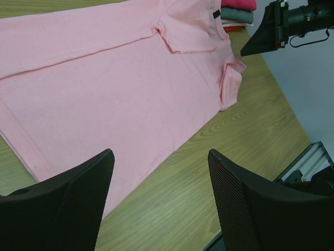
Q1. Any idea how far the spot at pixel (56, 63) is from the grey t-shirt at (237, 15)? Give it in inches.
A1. about 21.8in

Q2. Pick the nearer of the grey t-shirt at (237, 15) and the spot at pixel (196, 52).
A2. the spot at pixel (196, 52)

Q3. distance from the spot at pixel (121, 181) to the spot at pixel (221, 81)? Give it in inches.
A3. about 14.7in

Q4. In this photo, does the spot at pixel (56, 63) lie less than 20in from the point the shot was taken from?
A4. yes

